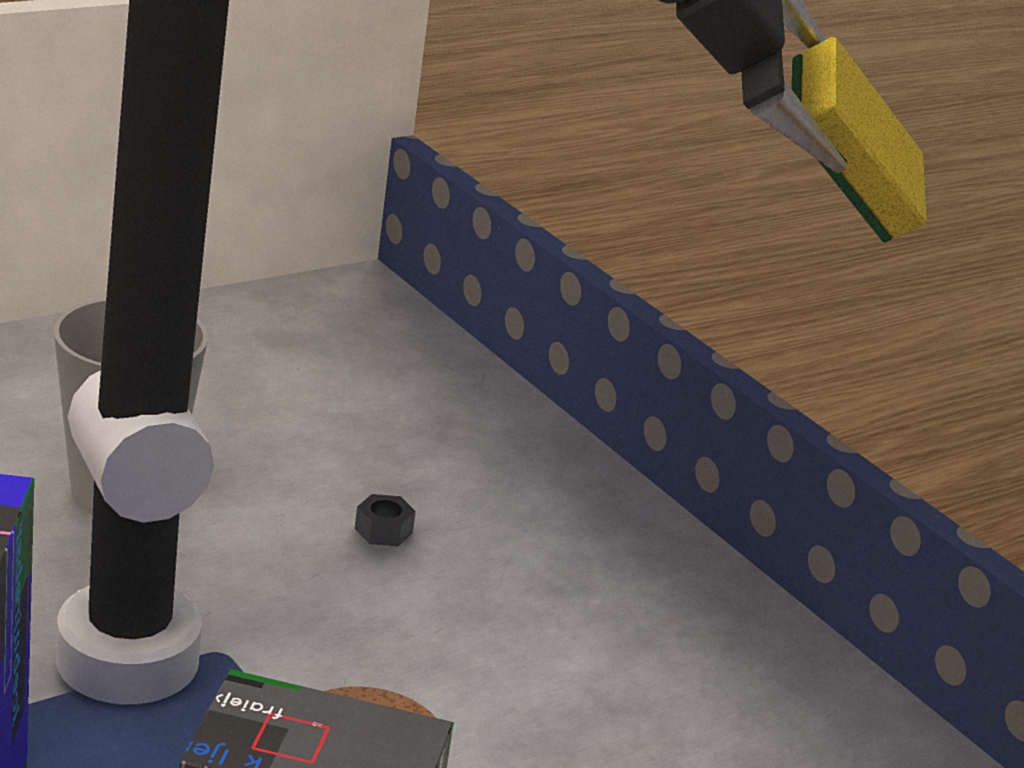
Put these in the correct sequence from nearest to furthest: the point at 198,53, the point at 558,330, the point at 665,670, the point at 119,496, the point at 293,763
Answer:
the point at 293,763, the point at 198,53, the point at 119,496, the point at 665,670, the point at 558,330

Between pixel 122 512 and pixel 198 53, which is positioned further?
pixel 122 512

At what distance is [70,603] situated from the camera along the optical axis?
1.096m

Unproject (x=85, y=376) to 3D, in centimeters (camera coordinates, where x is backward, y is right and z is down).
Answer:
(-117.6, -25.1, -0.4)

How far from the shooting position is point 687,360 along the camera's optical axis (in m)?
1.308

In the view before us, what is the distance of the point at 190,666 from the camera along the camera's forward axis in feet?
3.589

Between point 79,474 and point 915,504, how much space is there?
505 mm

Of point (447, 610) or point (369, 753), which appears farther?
point (447, 610)

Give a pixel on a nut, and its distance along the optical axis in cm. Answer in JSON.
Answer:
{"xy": [385, 520], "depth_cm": 124.5}

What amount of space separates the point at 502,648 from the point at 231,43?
51.3 centimetres

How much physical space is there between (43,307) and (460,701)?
19.79 inches

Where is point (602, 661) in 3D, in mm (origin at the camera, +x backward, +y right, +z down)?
(-1176, 53, 163)

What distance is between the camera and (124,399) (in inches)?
39.59

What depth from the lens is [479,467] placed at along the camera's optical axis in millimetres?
1348

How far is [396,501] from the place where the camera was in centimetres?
126.5

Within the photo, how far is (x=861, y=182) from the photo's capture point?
1131mm

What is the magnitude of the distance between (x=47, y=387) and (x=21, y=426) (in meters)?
0.054

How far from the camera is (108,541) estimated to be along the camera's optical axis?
1.048m
